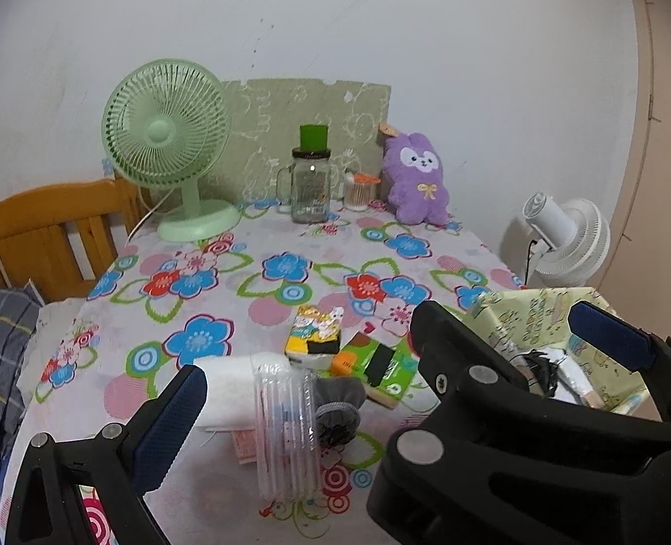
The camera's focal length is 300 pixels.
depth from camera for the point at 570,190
About 79.3 centimetres.
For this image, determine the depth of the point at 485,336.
About 21.8 centimetres.
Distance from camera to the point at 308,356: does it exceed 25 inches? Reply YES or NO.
NO.
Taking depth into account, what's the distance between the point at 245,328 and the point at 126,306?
About 18.6 centimetres.
